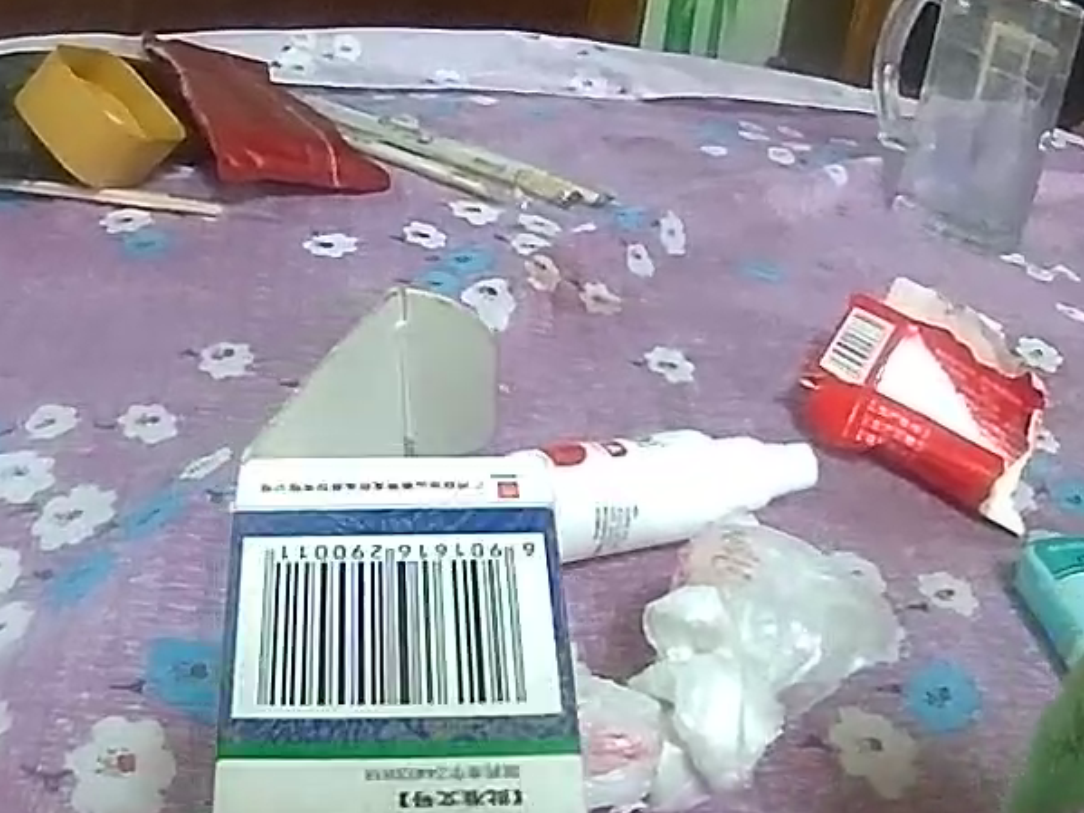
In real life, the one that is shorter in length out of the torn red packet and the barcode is the barcode.
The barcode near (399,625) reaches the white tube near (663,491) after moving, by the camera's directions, 68 mm right, 26 mm up and 176 mm forward.
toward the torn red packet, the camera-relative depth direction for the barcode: farther
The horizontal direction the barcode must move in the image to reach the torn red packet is right.
